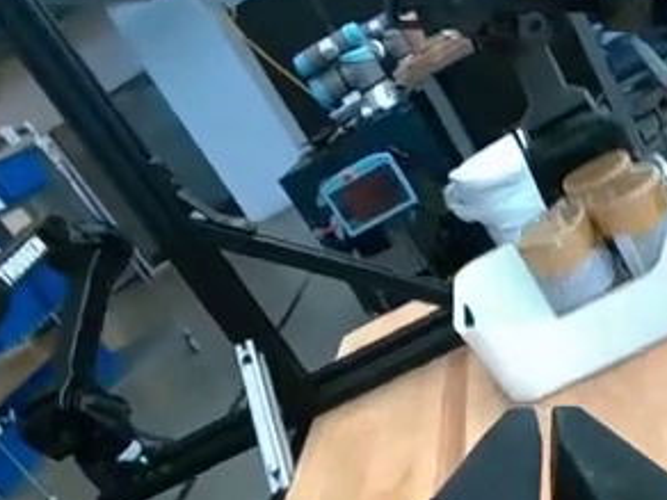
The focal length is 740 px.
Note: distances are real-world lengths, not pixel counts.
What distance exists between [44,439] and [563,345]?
1.884 feet

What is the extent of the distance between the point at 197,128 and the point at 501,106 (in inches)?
133.10

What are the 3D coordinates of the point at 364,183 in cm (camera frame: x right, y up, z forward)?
(13.0, 25.0, 287.8)

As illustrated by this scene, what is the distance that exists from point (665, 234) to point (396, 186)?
2.384 m

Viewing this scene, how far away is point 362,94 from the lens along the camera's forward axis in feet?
9.671

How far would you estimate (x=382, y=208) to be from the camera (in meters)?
2.902

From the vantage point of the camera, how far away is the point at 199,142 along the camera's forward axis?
226.32 inches

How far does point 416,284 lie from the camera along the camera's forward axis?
27.83 inches

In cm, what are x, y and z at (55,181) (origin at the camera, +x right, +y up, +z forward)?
(-167.2, 40.8, 498.3)

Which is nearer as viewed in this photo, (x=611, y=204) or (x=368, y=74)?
(x=611, y=204)

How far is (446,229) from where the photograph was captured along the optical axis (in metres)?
2.940

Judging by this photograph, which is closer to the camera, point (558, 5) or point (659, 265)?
point (558, 5)

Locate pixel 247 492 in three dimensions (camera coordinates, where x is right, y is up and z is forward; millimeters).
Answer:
(-321, -938, 2894)

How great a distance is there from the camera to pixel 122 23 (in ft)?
18.459

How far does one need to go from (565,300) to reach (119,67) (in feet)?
18.283

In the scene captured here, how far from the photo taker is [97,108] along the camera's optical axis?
2.297 feet

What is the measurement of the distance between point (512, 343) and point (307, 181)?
2445mm

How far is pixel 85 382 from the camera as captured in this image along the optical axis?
0.842 m

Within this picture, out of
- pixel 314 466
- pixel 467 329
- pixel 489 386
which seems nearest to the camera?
pixel 467 329

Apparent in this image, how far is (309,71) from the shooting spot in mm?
2947

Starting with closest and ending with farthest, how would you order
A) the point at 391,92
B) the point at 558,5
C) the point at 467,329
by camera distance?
the point at 558,5
the point at 467,329
the point at 391,92

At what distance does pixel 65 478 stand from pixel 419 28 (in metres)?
3.919

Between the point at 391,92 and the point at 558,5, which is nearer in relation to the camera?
the point at 558,5
